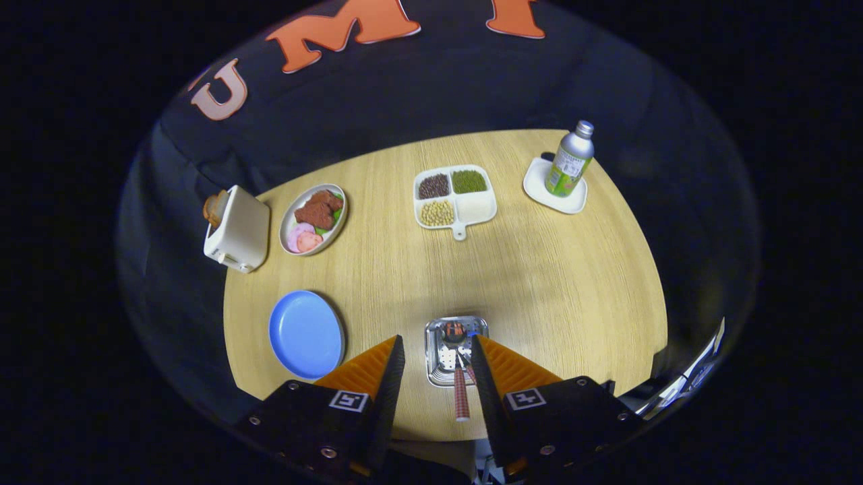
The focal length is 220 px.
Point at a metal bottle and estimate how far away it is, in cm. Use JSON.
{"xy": [574, 157], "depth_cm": 26.1}
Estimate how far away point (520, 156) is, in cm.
44.4
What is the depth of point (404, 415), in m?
0.270
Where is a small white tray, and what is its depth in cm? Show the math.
Position in the image: (474, 197)
Endpoints: (414, 206), (495, 199)
Size in pixels = √((495 − 414)² + (206 − 199)²) = 81 px
Physical size ≈ 15.5 cm
Depth = focal length × physical size / size in pixels = 220 × 15.5 / 81 = 42.1 cm
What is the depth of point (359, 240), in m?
0.426
